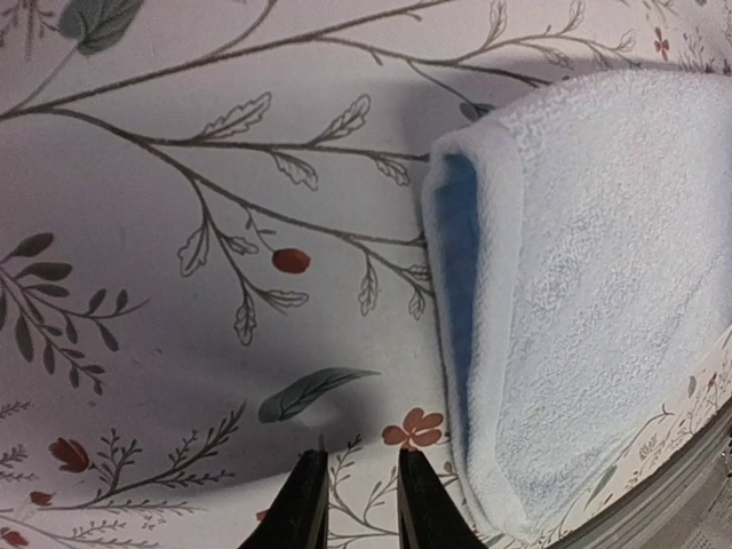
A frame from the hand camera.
(1) I'd like to know how much farther the spot at (426, 379) is than the spot at (230, 215) from where the camera is. Reply in plain English.
Solution: 27 millimetres, approximately.
(2) I'd like to know how much farther the spot at (635, 174) is than the spot at (530, 30) from where the camera is. Reply in plain English.
Solution: 21 millimetres, approximately.
(3) Could you estimate how far the spot at (574, 320) is from the camera? Reply in plain English.
Solution: 116 millimetres from the camera.
(4) How far back from the lens is the spot at (606, 45)? Reply in plain English.
Solution: That's 99 millimetres.
(5) What's the z-distance of the spot at (264, 31) from the camera? Reply in plain English.
Solution: Close to 69 millimetres.
